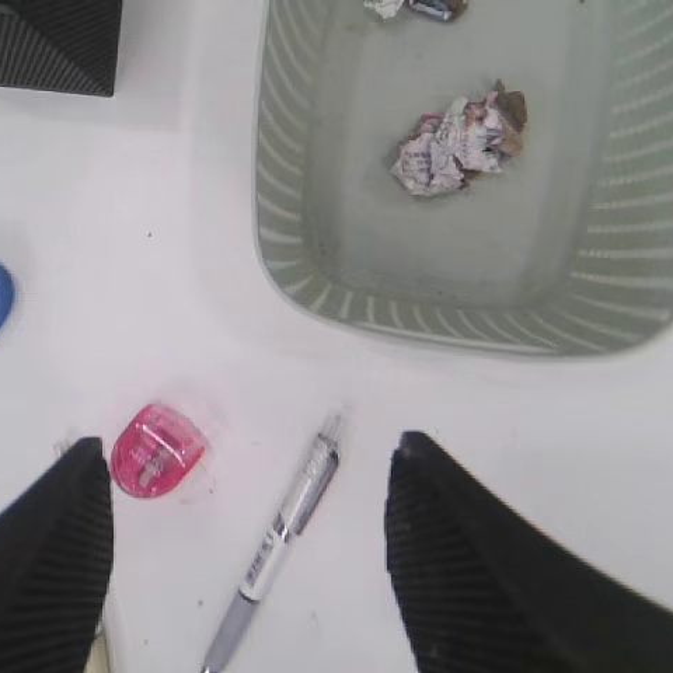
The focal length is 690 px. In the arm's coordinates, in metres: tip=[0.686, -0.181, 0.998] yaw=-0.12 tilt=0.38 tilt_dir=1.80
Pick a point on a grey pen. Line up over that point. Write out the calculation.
Grey pen: pixel (324, 456)
Going straight down, the gripper lands at: (297, 331)
Error right in the image ≈ 0.013 m
Error up in the image ≈ -0.057 m
Image right, in the arm's axes = (cos(yaw), sin(yaw)) = (cos(-0.12), sin(-0.12)) = (0.993, -0.120)
Image up, in the arm's axes = (-sin(yaw), cos(yaw)) = (0.120, 0.993)
Move = error right * image right + error up * image up = 0.013 * (0.993, -0.120) + (-0.057) * (0.120, 0.993) = (0.006, -0.058) m
New position = tip + move = (0.686, -0.181) + (0.006, -0.058) = (0.692, -0.239) m
Distance to move = sqrt(0.006^2 + (-0.058)^2) = 0.058 m
Already lined up (within 0.02 m)? 0.058 >= 0.02, so no
